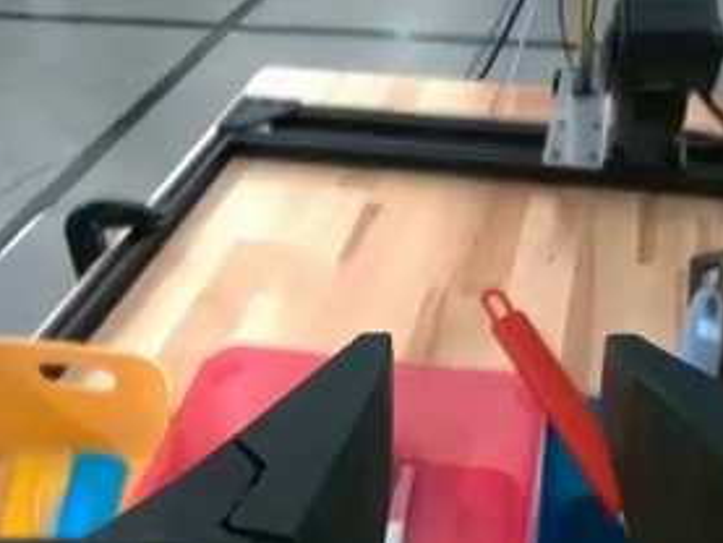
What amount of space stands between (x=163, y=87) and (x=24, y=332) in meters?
1.14

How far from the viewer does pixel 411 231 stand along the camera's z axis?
0.66 meters

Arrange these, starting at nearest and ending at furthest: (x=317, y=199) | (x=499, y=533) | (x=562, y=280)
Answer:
(x=499, y=533) < (x=562, y=280) < (x=317, y=199)

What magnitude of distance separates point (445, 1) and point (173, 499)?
328.8 centimetres

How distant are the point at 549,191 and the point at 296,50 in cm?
239.7

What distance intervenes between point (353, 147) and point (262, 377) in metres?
0.31

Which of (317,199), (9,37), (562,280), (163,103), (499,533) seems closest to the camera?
(499,533)

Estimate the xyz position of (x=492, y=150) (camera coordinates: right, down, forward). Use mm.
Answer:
(114, -105, 721)

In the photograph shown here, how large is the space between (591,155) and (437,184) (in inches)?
5.12

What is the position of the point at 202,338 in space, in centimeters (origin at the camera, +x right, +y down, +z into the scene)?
(-10.6, 4.4, 58.7)

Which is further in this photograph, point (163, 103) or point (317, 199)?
point (163, 103)

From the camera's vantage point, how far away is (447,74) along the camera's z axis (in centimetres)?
271.6

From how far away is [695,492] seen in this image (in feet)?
0.25

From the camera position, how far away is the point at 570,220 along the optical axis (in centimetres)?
65.3

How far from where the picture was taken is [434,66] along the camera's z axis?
9.098ft

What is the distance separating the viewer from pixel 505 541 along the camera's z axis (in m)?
0.44

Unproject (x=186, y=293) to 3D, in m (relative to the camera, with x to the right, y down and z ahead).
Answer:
(-0.125, 0.015, 0.627)

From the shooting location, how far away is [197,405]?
46.0cm

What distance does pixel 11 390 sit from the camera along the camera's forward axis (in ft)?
1.60

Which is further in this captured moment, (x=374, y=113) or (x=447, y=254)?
(x=374, y=113)

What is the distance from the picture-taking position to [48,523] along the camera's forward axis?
1.527 feet

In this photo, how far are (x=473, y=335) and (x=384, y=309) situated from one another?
6.7 cm

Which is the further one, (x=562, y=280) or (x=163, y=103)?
(x=163, y=103)
